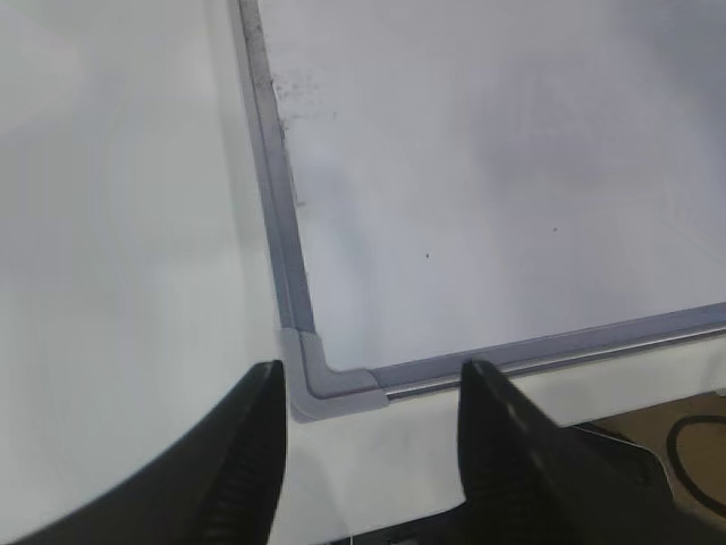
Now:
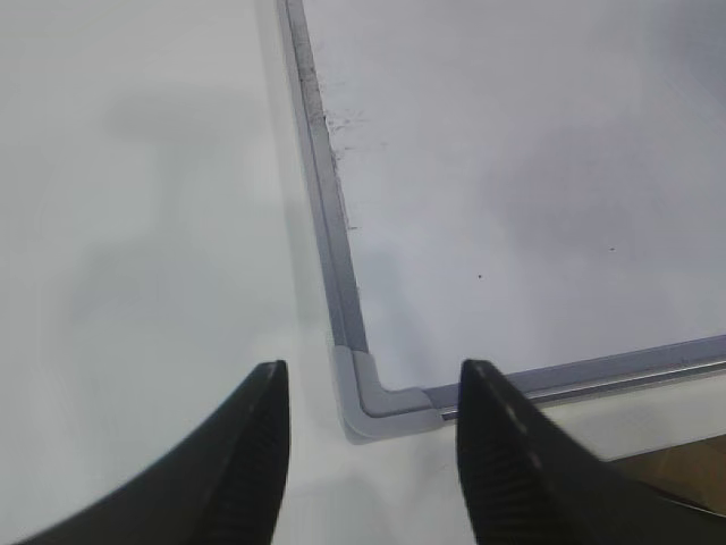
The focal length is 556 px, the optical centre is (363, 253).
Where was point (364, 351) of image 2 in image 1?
[312, 332]
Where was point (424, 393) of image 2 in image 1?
[370, 373]
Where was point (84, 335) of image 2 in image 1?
[15, 315]
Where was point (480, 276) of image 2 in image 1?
[428, 255]
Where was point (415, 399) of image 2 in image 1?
[361, 379]
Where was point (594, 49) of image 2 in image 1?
[552, 18]
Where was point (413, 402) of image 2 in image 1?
[359, 383]
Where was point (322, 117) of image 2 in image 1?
[269, 81]
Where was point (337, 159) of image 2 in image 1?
[285, 129]
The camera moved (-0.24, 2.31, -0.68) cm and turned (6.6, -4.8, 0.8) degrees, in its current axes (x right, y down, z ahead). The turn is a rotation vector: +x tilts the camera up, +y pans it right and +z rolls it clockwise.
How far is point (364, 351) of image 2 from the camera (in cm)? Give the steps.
Same point in image 1: (312, 332)
Lens distortion: small
With the camera's turn undone = (312, 332) rotated by (-6.6, 4.8, -0.8) degrees = (360, 399)
Shift in y = 399 - 351 = 48 px
Pixels from centre = 399 - 253 = 146 px
Depth = (focal length * move down - pixels from centre * move ahead) / shift = (556 * 2.31 - 146 * (-0.68)) / 48 = (1284.36 - (-99.28)) / 48 = 1383.64 / 48 = 28.8 cm
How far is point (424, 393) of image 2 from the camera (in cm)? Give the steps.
Same point in image 1: (370, 373)
Lens distortion: small
With the camera's turn undone = (370, 373) rotated by (-6.6, 4.8, -0.8) degrees = (420, 442)
Shift in y = 442 - 393 = 49 px
Pixels from centre = 442 - 253 = 189 px
Depth = (focal length * move down - pixels from centre * move ahead) / shift = (556 * 2.31 - 189 * (-0.68)) / 49 = (1284.36 - (-128.52)) / 49 = 1412.88 / 49 = 28.8 cm
